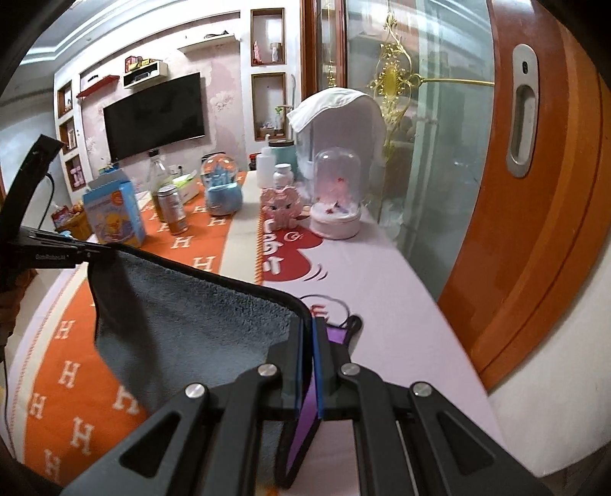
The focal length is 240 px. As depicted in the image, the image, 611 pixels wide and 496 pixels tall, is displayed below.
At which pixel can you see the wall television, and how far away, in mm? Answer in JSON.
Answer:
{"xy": [154, 114], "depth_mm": 1489}

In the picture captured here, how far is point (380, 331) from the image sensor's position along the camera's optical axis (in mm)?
287

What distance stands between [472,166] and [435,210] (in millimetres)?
194

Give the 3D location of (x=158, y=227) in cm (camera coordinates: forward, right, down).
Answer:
(53.5, -39.8, -9.4)

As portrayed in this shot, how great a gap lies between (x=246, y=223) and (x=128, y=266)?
0.355m

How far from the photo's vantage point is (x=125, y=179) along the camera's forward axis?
0.389 meters

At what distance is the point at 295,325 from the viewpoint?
0.376 ft

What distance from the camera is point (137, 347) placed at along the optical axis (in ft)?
0.496

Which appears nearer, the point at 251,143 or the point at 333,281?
the point at 333,281

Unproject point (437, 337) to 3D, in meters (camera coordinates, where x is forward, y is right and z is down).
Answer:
(0.272, 0.179, 0.102)

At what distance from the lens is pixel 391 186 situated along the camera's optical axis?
56.1 centimetres

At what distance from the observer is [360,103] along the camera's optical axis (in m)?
0.406

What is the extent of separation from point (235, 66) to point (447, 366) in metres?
2.346

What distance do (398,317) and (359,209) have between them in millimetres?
256

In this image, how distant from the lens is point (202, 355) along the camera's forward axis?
145 millimetres

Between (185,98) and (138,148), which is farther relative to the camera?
(138,148)

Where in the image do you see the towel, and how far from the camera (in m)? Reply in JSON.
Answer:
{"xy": [183, 327], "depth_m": 0.155}

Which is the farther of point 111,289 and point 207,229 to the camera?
point 207,229

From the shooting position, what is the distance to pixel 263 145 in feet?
6.106
